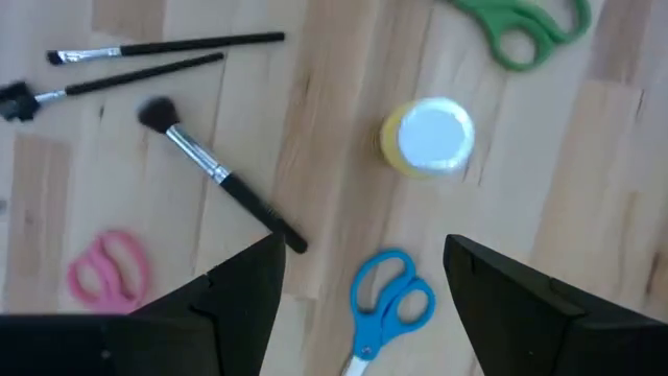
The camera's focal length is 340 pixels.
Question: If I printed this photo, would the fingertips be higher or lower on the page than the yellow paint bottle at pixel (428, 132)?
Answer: lower

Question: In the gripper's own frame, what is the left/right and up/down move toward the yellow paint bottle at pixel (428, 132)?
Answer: 2.2 cm right, 3.3 cm up

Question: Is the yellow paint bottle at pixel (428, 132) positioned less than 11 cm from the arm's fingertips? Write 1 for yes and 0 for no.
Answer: 1

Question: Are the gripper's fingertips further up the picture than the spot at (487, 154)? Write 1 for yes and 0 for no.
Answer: 0

